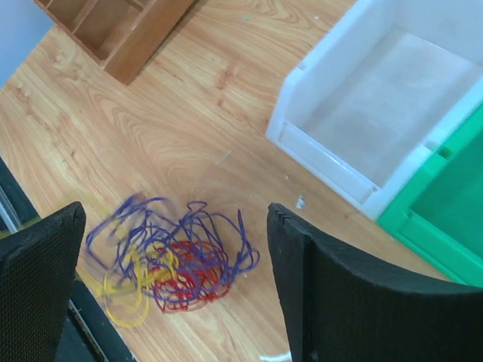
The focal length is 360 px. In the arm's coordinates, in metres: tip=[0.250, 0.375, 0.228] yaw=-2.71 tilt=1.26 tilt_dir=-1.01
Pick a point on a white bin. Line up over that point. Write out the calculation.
White bin: pixel (438, 31)
Where the gripper would land: (270, 263)
Offset right in the picture ~ 0.169 m
Offset up in the picture ~ 0.191 m
Picture right, in the arm's axes = (cos(yaw), sin(yaw)) = (cos(-2.71), sin(-2.71)) = (-0.908, -0.418)
Picture up, in the arm's axes = (-sin(yaw), cos(yaw)) = (0.418, -0.908)
Move = offset right * picture right + offset up * picture up = 0.169 * (-0.908, -0.418) + 0.191 * (0.418, -0.908) = (-0.074, -0.244) m
Goal = tip + move = (0.250, 0.375) + (-0.074, -0.244) = (0.176, 0.131) m
Distance to move = sqrt((-0.074)**2 + (-0.244)**2) = 0.255 m
Lined up already (within 0.02 m)? 0.255 >= 0.02, so no
